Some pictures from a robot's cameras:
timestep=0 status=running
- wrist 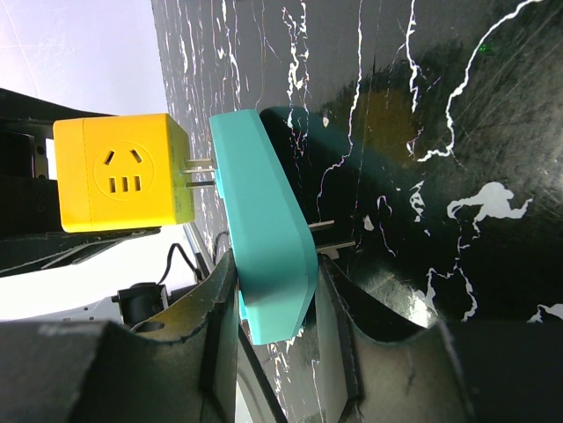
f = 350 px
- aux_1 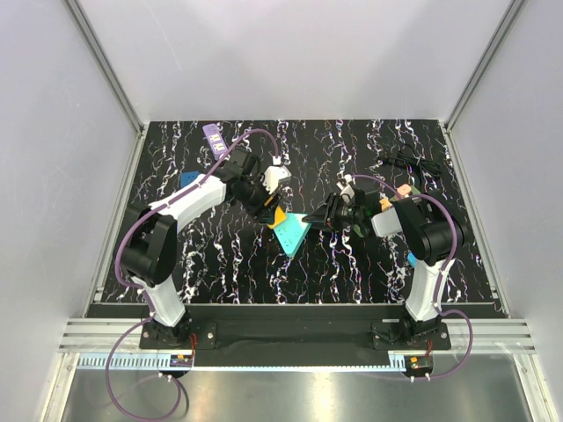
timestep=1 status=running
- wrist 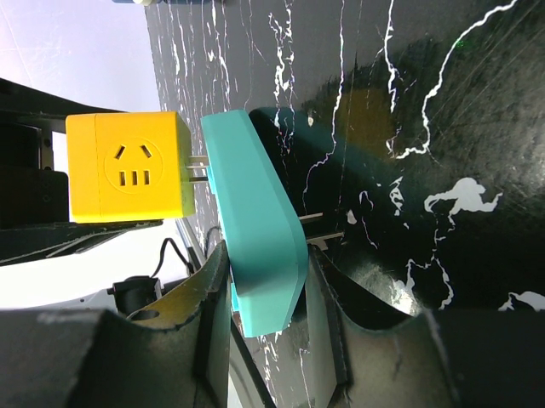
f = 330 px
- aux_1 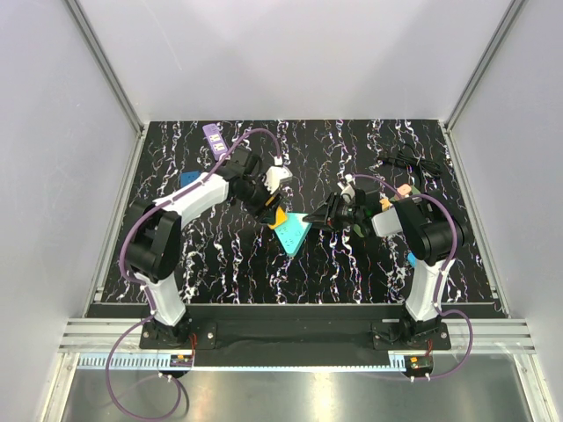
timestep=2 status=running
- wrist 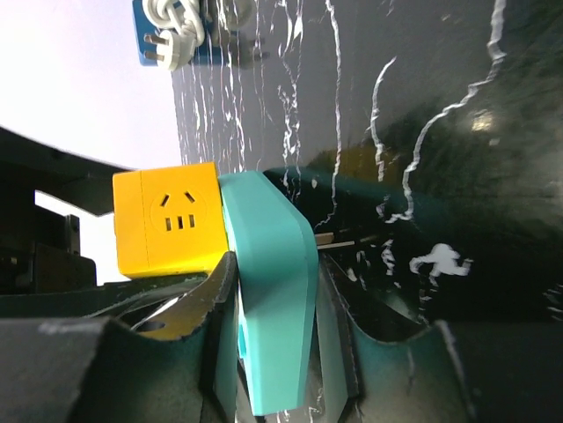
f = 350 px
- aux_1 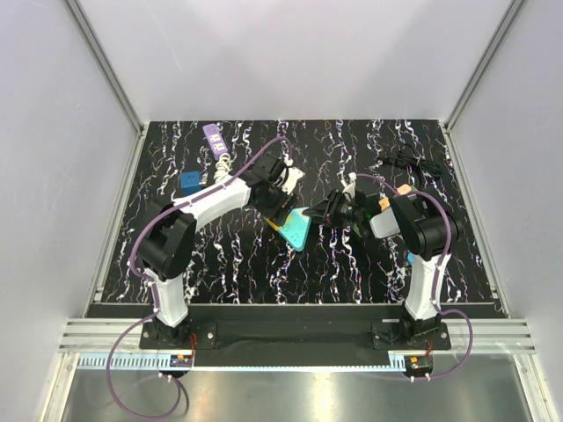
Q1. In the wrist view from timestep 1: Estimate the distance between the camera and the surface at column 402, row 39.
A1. 3.8in

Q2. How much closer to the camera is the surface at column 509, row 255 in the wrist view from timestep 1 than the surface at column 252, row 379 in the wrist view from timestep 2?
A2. 3.7in

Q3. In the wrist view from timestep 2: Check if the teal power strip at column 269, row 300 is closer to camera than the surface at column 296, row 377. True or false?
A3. true

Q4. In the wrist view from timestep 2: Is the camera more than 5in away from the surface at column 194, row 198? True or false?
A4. true

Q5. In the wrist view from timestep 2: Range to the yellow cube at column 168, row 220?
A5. 7.4in

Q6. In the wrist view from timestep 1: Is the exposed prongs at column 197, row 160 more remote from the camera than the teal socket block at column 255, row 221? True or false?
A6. true

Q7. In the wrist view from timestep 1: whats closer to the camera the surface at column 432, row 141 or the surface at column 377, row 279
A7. the surface at column 432, row 141

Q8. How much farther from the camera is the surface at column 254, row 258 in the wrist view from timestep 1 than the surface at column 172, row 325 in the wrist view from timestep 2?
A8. 2.1in

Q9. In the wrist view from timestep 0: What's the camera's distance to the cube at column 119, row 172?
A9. 6.9in

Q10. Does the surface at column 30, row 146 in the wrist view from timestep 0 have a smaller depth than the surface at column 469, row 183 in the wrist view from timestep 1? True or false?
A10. false

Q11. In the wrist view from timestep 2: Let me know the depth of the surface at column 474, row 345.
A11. 1.3in

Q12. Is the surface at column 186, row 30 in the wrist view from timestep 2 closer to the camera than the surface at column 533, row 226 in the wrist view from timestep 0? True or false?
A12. false

